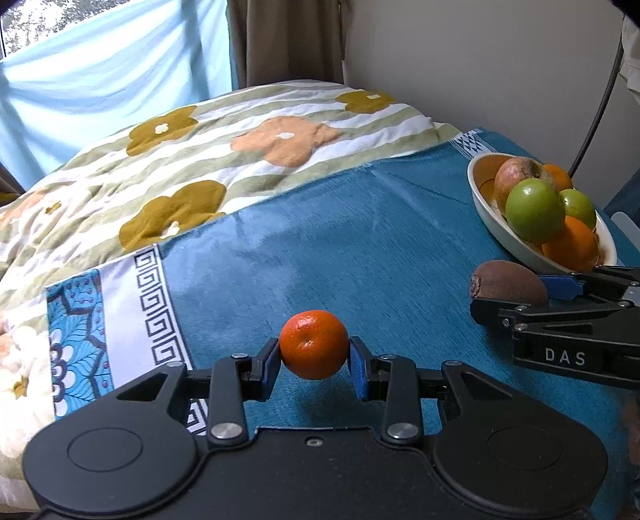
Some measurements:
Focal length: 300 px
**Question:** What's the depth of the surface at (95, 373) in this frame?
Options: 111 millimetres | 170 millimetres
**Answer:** 170 millimetres

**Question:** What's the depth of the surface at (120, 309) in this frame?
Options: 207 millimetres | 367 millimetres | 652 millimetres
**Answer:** 207 millimetres

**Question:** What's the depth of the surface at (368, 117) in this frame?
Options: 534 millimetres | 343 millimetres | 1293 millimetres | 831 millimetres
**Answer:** 831 millimetres

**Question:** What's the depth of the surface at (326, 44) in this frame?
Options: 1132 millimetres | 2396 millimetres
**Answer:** 1132 millimetres

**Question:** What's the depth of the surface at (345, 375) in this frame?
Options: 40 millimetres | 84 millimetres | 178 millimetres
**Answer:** 178 millimetres

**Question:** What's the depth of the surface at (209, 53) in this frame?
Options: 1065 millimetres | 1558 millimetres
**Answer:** 1065 millimetres

